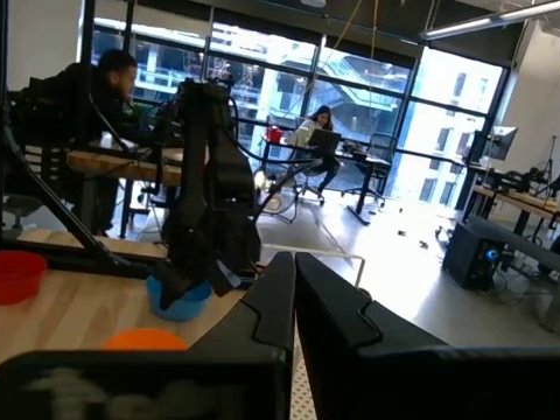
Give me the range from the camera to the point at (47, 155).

Looks like 66.0 inches.

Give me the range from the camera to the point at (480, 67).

Looks like 193.0 inches.

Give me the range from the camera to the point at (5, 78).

Looks like 24.7 inches.

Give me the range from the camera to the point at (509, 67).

Looks like 191.7 inches.

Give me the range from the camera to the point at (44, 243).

Looks like 30.8 inches.

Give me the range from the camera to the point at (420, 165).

Looks like 203.0 inches.

